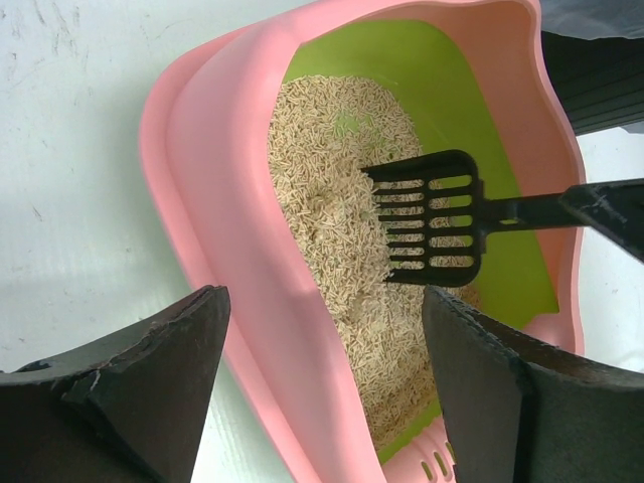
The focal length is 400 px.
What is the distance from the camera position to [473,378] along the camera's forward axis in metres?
0.10

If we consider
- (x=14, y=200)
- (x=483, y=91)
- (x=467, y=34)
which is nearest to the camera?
(x=14, y=200)

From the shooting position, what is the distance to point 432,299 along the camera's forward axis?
0.13 meters

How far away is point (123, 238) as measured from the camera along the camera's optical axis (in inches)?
10.22

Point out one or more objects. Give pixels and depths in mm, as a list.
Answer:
- scoop (428,216): 312 mm

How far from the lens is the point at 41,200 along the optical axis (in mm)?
239

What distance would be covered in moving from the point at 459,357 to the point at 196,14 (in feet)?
1.01

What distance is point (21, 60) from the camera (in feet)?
0.79

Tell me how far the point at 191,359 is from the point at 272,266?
6.1 cm

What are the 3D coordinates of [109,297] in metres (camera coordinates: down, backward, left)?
(0.034, -0.253, 0.138)

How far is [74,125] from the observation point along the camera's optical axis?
0.25 meters

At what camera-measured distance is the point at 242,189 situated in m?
0.16

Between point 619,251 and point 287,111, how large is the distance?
544mm

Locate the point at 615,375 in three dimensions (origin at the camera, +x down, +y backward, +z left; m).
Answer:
(0.022, -0.066, -0.050)

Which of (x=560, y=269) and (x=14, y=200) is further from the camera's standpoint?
(x=560, y=269)

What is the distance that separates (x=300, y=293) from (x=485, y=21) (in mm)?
224

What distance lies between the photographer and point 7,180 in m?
0.23

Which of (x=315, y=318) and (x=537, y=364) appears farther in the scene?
(x=315, y=318)
